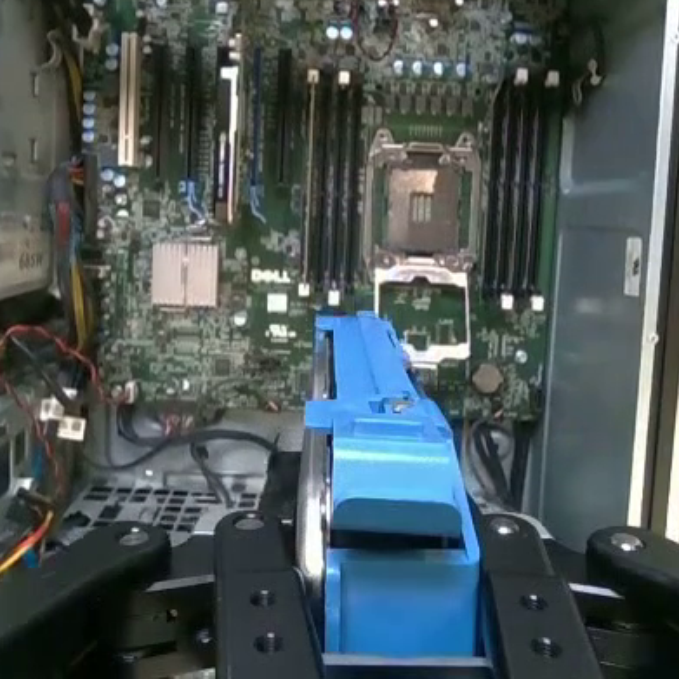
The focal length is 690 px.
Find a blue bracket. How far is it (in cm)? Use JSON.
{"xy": [412, 584], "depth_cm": 9.9}
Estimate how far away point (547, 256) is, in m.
0.472
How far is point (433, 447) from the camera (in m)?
0.108
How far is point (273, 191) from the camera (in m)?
0.465
